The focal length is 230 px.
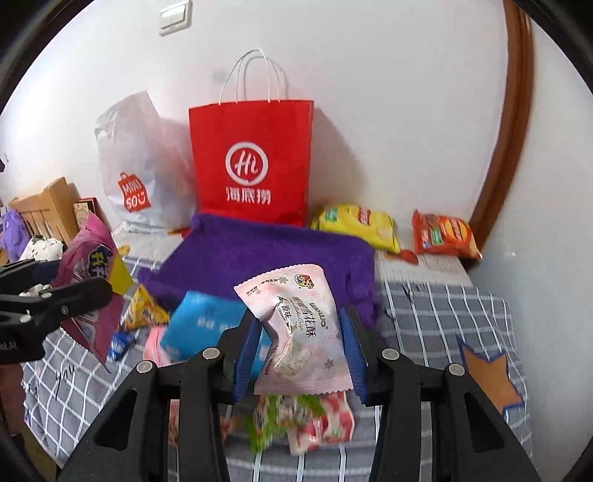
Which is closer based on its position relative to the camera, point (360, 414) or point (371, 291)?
point (360, 414)

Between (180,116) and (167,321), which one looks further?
(180,116)

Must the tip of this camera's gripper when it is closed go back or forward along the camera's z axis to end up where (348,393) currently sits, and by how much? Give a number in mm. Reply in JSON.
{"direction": "forward", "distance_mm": 100}

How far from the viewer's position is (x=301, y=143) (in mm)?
353

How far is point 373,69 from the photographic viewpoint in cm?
33.0

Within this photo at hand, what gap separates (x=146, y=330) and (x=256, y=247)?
0.251 m

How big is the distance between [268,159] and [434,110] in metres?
0.373

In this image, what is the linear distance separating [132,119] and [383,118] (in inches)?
19.90

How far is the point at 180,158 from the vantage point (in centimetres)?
42.6

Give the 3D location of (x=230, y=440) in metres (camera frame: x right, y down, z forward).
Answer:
(-0.076, 0.200, 0.172)

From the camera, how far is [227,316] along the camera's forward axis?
24.3cm

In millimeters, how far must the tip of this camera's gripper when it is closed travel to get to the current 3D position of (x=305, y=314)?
28

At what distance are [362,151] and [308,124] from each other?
17.5 centimetres

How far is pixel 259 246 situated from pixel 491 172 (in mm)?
595

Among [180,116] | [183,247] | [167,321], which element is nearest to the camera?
[167,321]

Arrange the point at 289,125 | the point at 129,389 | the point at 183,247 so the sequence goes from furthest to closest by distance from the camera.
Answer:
the point at 183,247 → the point at 289,125 → the point at 129,389

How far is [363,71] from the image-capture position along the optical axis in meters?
0.336

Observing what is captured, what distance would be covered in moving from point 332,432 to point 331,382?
0.469ft

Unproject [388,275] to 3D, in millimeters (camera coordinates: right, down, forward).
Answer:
(158, 42, 395)

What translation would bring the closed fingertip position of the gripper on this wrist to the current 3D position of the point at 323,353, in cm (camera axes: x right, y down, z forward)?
(0.9, 1.0, -3.3)

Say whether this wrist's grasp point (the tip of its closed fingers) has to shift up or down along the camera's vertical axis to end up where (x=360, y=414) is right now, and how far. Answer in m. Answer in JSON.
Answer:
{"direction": "down", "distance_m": 0.150}

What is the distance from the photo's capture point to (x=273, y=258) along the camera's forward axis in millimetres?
413

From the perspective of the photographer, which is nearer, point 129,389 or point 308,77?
point 129,389

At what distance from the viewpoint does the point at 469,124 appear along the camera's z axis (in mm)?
358

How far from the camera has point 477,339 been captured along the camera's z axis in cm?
28.1

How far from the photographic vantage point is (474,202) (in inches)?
18.85

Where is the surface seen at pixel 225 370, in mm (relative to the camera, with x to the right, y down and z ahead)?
(-27, 42, 70)
